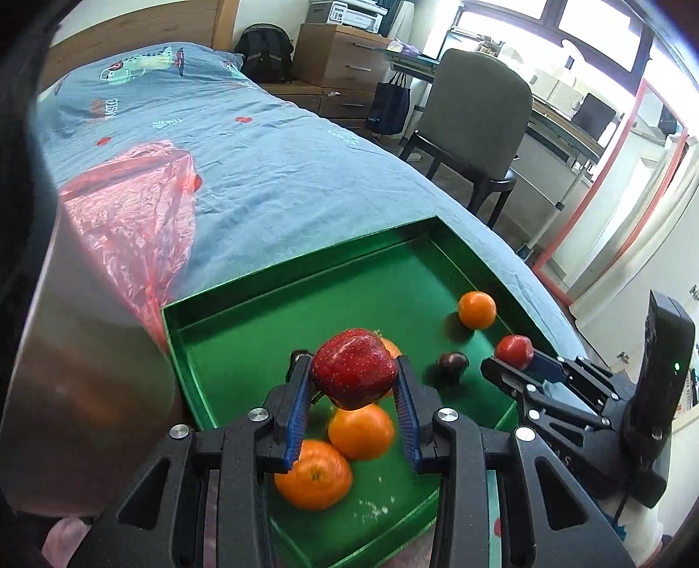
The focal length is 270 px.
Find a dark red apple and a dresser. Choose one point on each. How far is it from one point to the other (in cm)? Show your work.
Dark red apple: at (353, 369), depth ≈ 9.9 cm
Dresser: at (338, 64), depth ≈ 110.1 cm
Offset across the image ≈ 134.1 cm
Depth offset = 110.1 - 9.9 = 100.2 cm
Distance = √(offset across the image² + depth offset²) = √(134.1² + 100.2²) = 167.4 cm
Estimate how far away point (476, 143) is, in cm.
79.3
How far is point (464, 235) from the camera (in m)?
0.336
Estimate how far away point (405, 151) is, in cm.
103.6
